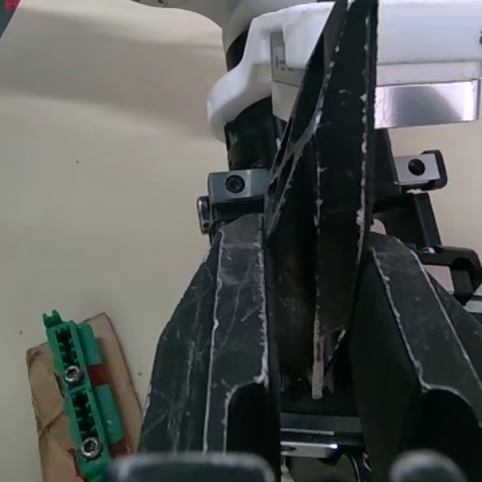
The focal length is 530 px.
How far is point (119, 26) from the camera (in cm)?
28.2
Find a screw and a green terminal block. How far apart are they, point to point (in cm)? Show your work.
Screw: pixel (234, 182), depth: about 14.1 cm
Green terminal block: pixel (98, 434), depth: about 14.3 cm
Offset across the image: about 7.8 cm
Depth offset = 14.3 - 14.1 = 0.2 cm
Straight-line distance = sqrt(offset across the image^2 + depth offset^2) = sqrt(7.8^2 + 0.2^2) = 7.8 cm
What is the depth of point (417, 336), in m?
0.063
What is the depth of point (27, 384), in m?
0.158
